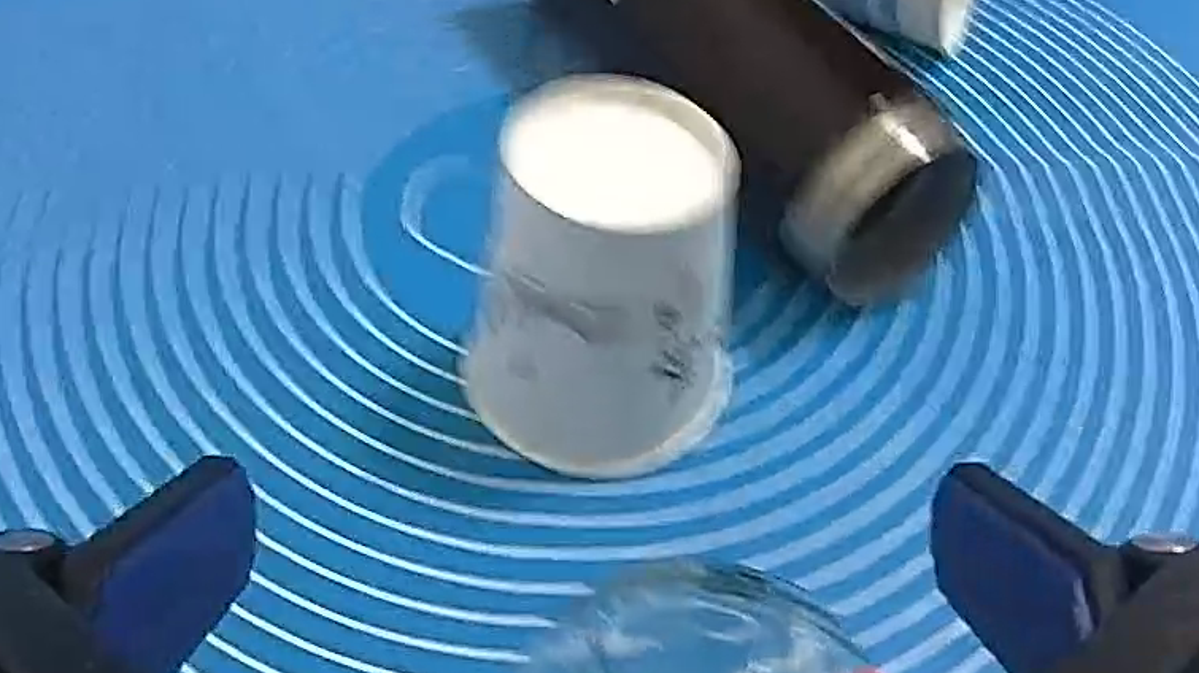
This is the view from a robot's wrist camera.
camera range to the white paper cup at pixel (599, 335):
26.5 cm
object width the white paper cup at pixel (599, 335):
5.6 cm
